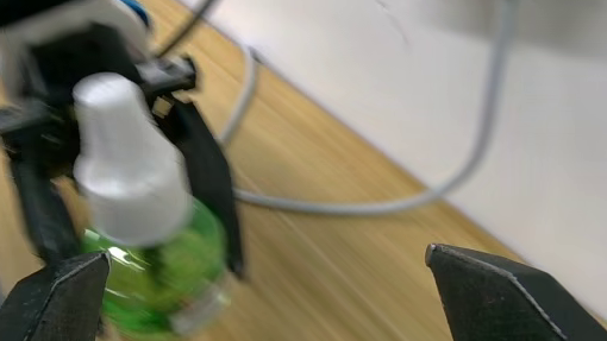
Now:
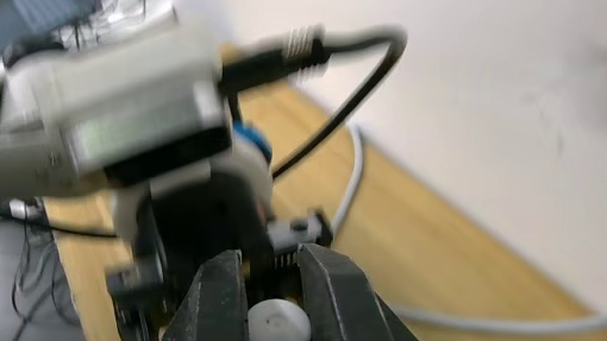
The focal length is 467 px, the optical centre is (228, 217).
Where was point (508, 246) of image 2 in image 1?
[373, 146]
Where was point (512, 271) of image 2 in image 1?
[375, 166]
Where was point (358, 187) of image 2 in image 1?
[248, 100]
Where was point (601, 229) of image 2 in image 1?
[436, 119]
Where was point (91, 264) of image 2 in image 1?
out of view
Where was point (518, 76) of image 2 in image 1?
out of view
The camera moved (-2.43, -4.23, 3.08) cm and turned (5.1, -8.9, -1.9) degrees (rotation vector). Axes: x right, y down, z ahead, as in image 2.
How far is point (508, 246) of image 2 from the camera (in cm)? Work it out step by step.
Match in image 1: (373, 146)
Lens distortion: small
Without the rotation = (373, 146) rotated by (-5.1, 8.9, 1.9) degrees = (457, 191)
Shift in y = 191 - 246 = -55 px
Pixels from centre = 191 - 217 = -26 px
Depth = (focal length * move down - pixels from centre * move ahead) / shift = (467 * (-4.23) - (-26) * 3.08) / (-55) = (-1975.41 - (-80.08)) / (-55) = -1895.33 / (-55) = 34.5 cm
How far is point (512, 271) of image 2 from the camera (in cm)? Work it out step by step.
Match in image 1: (375, 166)
Lens distortion: small
Without the rotation = (375, 166) rotated by (-5.1, 8.9, 1.9) degrees = (460, 212)
Shift in y = 212 - 271 = -59 px
Pixels from centre = 212 - 217 = -5 px
Depth = (focal length * move down - pixels from centre * move ahead) / shift = (467 * (-4.23) - (-5) * 3.08) / (-59) = (-1975.41 - (-15.4)) / (-59) = -1960.01 / (-59) = 33.2 cm
